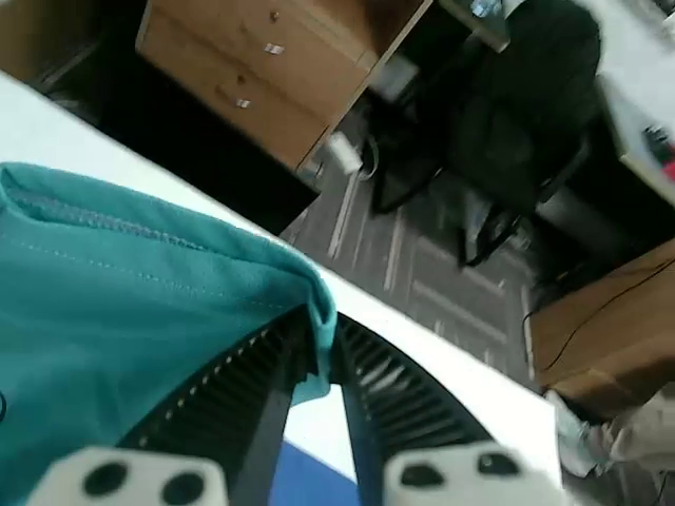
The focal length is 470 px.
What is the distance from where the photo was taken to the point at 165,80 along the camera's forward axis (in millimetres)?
1101

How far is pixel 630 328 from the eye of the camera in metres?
1.588

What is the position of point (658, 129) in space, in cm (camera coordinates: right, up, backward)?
(125.1, 50.1, -192.0)

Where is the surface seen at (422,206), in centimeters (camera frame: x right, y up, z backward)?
(31.1, 19.8, -198.5)

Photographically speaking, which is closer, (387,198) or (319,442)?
(319,442)

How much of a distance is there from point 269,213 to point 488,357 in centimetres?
100.2

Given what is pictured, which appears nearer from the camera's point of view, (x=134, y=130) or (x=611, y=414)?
(x=134, y=130)

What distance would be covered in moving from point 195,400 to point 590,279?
2.231 metres

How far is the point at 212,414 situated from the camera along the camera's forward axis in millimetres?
91

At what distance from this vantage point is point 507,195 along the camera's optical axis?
1.606m

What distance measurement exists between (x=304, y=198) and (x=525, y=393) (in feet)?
2.222

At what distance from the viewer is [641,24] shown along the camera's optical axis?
1901 millimetres

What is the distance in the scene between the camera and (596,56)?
5.524 ft

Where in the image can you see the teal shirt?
(128, 306)

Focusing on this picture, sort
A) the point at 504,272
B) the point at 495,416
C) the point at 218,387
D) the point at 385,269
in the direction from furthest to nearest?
the point at 504,272 > the point at 385,269 > the point at 495,416 > the point at 218,387

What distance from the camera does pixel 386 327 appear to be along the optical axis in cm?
53.4

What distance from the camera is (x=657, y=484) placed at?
5.886 ft

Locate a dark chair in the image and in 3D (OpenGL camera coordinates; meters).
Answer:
(527, 117), at (0.674, 0.510, -1.789)

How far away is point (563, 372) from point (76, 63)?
6.060 feet
